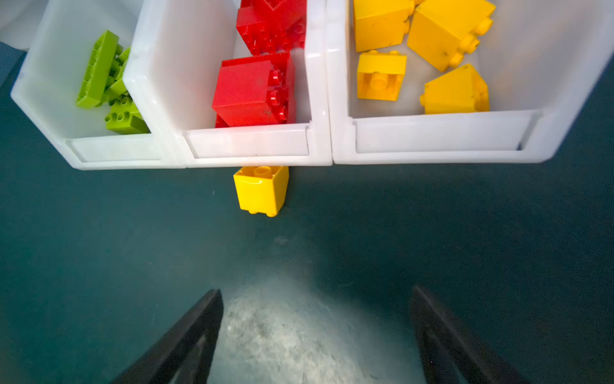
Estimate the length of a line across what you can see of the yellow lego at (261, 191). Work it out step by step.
Actual size: about 3.7 cm
Edges: (236, 191), (286, 191)
Size in pixels = 286 - 236 = 50 px
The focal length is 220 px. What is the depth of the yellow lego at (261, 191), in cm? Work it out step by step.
Distance from the camera = focal length * actual size / size in pixels = 220 * 3.7 / 50 = 16.3 cm
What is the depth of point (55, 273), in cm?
21.1
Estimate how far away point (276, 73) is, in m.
0.14
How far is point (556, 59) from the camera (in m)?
0.10
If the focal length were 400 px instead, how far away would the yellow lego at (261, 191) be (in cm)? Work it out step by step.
Distance from the camera = focal length * actual size / size in pixels = 400 * 3.7 / 50 = 29.6 cm
